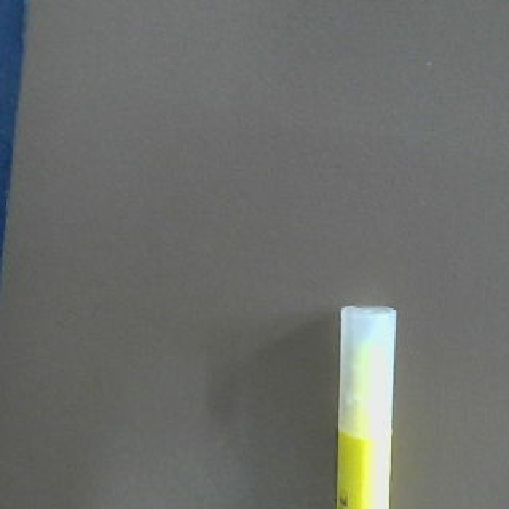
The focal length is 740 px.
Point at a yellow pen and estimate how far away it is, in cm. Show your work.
Location: (367, 326)
Edges: (337, 491), (388, 493)
Span in the image = √((388 − 337)² + (493 − 491)²) = 51 px
Real span ≈ 1.5 cm
Distance from the camera = focal length × real span ÷ span in the image = 740 × 1.5 ÷ 51 = 21.8 cm
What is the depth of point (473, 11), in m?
0.205
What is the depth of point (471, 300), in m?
0.216
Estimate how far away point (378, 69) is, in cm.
20.6
